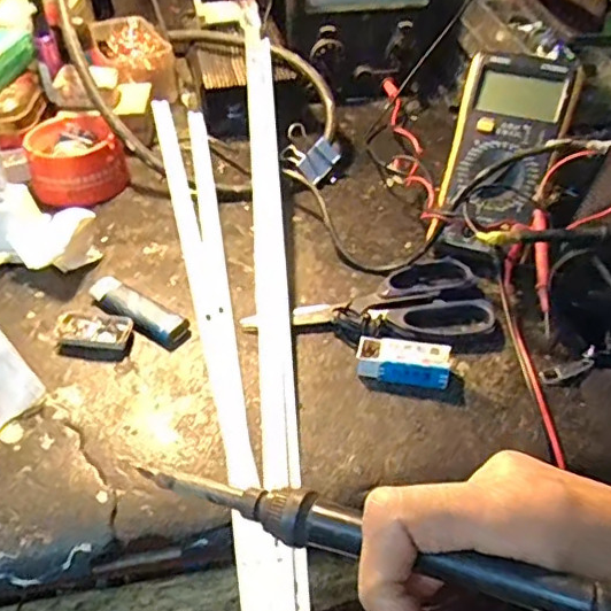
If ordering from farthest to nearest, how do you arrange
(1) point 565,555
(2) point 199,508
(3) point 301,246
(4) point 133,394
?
(3) point 301,246
(4) point 133,394
(2) point 199,508
(1) point 565,555

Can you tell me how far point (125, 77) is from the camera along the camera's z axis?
68.9 cm

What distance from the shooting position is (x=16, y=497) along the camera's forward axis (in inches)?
14.35

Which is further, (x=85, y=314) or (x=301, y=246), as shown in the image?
(x=301, y=246)

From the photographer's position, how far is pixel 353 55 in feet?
2.287

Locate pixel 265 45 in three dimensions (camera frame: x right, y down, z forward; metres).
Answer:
(-0.040, -0.264, 0.658)

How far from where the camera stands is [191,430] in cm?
40.3

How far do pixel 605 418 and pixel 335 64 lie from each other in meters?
0.479

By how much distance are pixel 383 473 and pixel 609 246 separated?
21.1 centimetres

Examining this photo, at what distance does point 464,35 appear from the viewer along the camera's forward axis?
717 millimetres

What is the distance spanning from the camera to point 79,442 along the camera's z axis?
392 mm

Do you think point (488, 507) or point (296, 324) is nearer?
point (488, 507)

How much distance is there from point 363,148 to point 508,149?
0.569 ft

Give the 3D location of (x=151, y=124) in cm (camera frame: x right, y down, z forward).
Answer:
(-15.1, -17.7, 63.6)

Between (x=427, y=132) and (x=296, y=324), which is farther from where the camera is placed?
(x=427, y=132)

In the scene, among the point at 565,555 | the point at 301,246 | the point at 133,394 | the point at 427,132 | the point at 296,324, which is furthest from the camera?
the point at 427,132

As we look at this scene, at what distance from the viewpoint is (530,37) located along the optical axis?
59.3cm

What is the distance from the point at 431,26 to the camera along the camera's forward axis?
70.6 centimetres

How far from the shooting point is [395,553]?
20.3cm

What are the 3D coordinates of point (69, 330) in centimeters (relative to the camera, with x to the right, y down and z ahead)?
(-16.4, 1.7, 44.9)

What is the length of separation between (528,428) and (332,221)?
0.254 metres

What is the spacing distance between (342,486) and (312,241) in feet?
0.777

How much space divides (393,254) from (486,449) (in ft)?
0.659
